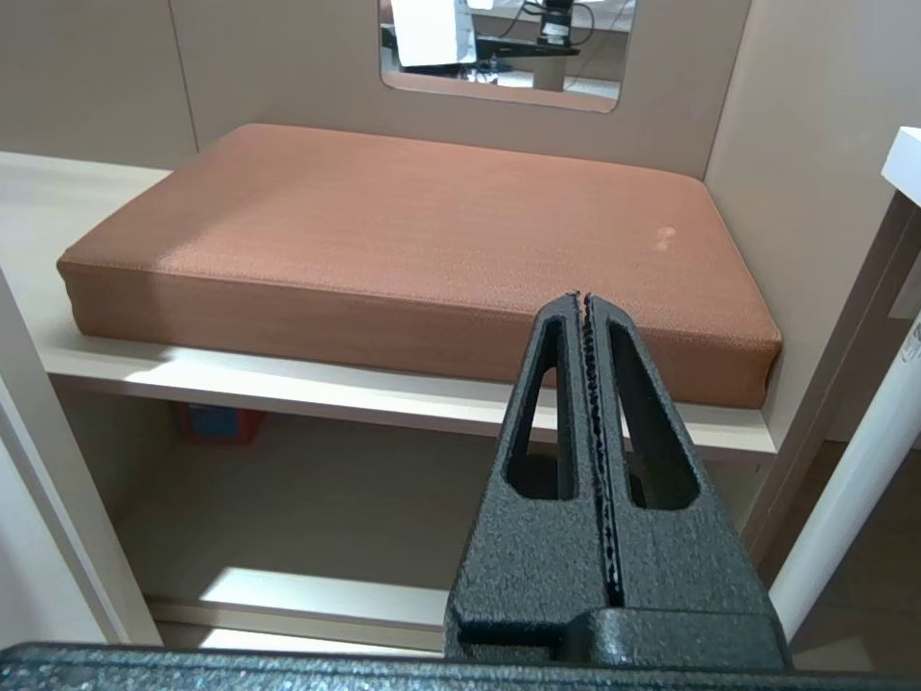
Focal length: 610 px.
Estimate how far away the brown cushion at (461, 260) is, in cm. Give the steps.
Actual size ≈ 64.8 cm
Opposite edges: (105, 221), (759, 294)
Size in pixels = sqrt((759 - 105)^2 + (294 - 221)^2) = 658 px
Distance from the camera = focal length * actual size / size in pixels = 610 * 64.8 / 658 = 60.1 cm
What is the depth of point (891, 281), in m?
0.451
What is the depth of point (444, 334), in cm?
56.7
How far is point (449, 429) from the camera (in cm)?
56.1
